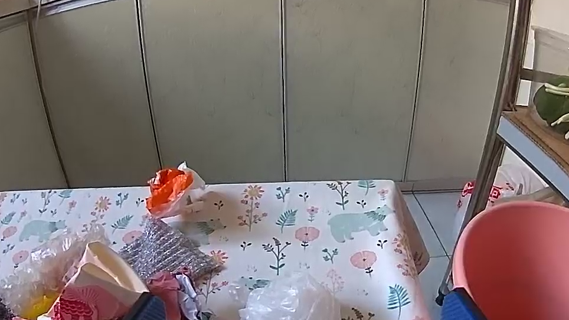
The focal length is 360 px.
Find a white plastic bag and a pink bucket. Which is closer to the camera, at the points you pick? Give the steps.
White plastic bag: pixel (290, 317), depth ≈ 21.3 cm
Pink bucket: pixel (546, 272), depth ≈ 32.8 cm
Compare the depths: 21.3 < 32.8
Answer: white plastic bag
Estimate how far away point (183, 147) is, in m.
1.06
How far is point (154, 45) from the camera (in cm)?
88.5
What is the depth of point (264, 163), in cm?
111.9
